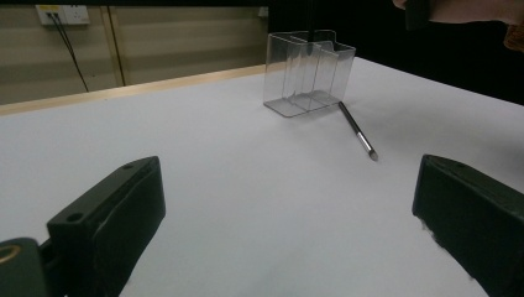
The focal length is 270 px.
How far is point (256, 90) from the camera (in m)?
0.446
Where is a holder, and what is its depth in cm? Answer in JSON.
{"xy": [308, 69], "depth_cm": 34.5}
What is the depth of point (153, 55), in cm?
141.5
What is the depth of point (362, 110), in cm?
41.5
